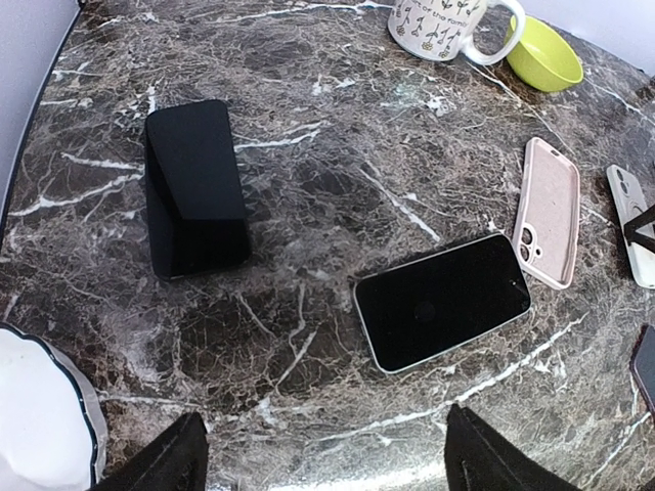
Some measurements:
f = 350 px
How much do the fingers need to go left or right to get in line with the black phone at (442, 302)? Roughly is fine. 9 cm right
Report the distance the black phone at (442, 302) lies ahead of the fingertips along the gripper's heading. Roughly is fine. 15 cm
